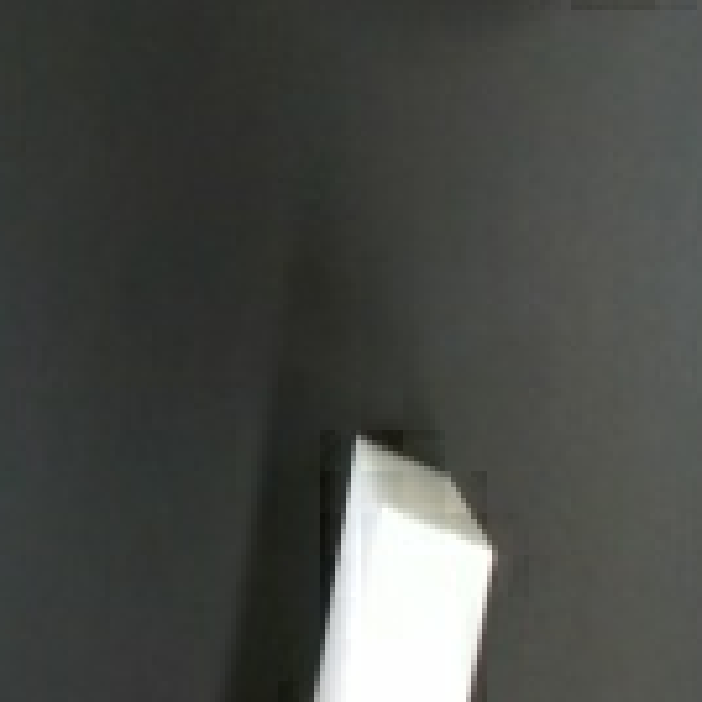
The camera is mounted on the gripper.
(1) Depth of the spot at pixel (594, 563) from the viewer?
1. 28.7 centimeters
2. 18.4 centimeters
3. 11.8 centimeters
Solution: 2
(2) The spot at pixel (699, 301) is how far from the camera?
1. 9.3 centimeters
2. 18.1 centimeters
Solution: 2
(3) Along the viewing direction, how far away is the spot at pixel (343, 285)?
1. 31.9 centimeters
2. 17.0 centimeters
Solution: 2
